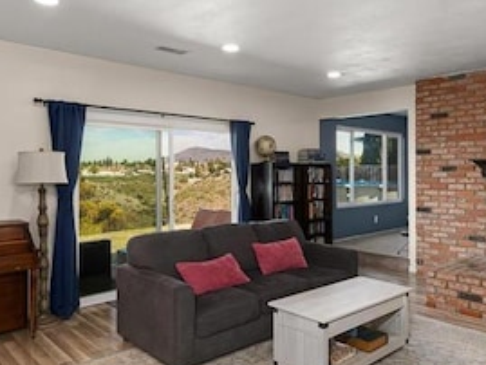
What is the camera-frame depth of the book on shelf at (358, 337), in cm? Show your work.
Opposite edges: (342, 334), (386, 344)
True size across the view ≈ 32.5 cm
Size in pixels = √((386 − 342)² + (344 − 334)²) = 45 px
Focal length ≈ 440 px
Depth = focal length × true size ÷ size in pixels = 440 × 32.5 ÷ 45 = 317.8 cm
